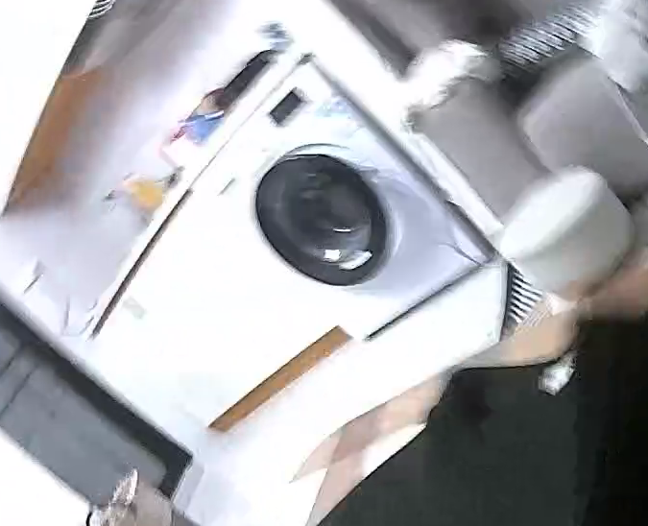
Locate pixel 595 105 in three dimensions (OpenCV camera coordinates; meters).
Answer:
(0.692, -0.465, 1.457)

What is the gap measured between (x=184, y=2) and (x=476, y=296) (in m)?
1.83

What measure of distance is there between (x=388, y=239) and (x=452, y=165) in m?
0.42

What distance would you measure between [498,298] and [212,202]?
1193mm

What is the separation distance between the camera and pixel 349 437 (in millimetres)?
524

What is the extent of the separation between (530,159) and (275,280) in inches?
45.94

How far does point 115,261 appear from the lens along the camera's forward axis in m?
3.05

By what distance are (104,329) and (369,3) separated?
1.95m

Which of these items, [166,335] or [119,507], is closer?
[119,507]

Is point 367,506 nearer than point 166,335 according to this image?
Yes

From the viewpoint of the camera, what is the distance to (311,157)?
2024 mm

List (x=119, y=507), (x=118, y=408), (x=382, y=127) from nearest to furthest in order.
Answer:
(x=119, y=507)
(x=382, y=127)
(x=118, y=408)

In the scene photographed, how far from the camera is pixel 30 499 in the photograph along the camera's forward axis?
1.72 meters

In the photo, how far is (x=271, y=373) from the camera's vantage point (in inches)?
107.63

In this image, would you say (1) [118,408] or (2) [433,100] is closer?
(2) [433,100]

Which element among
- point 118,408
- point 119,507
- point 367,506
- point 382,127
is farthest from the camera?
point 118,408

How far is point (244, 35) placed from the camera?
238.5 centimetres

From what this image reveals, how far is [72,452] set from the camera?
98.55 inches

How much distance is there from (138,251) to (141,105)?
2.320ft

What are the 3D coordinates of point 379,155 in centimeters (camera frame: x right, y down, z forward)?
(17.5, -37.0, 202.4)

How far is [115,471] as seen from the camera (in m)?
2.57

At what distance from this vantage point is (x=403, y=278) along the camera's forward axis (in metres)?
2.23

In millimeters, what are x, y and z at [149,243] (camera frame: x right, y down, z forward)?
(-787, -122, 2580)
